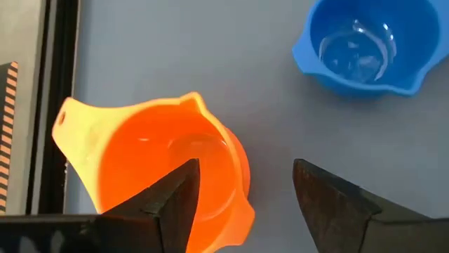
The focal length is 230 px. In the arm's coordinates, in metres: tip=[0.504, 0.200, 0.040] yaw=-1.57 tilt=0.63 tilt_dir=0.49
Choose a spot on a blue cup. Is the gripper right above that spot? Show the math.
Blue cup: at (361, 49)
Where the gripper would land: (260, 169)
Error right in the image ≈ 0.061 m
Error up in the image ≈ 0.065 m
Image right, in the arm's axes = (cos(yaw), sin(yaw)) = (cos(-1.57), sin(-1.57)) = (0.001, -1.000)
Image up, in the arm's axes = (-sin(yaw), cos(yaw)) = (1.000, 0.001)
Move = error right · image right + error up · image up = 0.061 · (0.001, -1.000) + 0.065 · (1.000, 0.001) = (0.065, -0.061) m
Goal = tip + move = (0.504, 0.200) + (0.065, -0.061) = (0.569, 0.139) m
Length of the move = √(0.065² + (-0.061)²) = 0.089 m
Lined up (within 0.02 m)? 0.089 ≥ 0.02, so no
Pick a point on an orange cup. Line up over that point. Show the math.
Orange cup: at (162, 169)
Where the gripper would land: (260, 169)
Error right in the image ≈ -0.062 m
Error up in the image ≈ 0.001 m
Image right, in the arm's axes = (cos(yaw), sin(yaw)) = (cos(-1.57), sin(-1.57)) = (0.001, -1.000)
Image up, in the arm's axes = (-sin(yaw), cos(yaw)) = (1.000, 0.001)
Move = error right · image right + error up · image up = -0.062 · (0.001, -1.000) + 0.001 · (1.000, 0.001) = (0.001, 0.062) m
Goal = tip + move = (0.504, 0.200) + (0.001, 0.062) = (0.505, 0.262) m
Length of the move = √(0.001² + 0.062²) = 0.062 m
Lined up to begin with (within 0.02 m)? 0.062 ≥ 0.02, so no
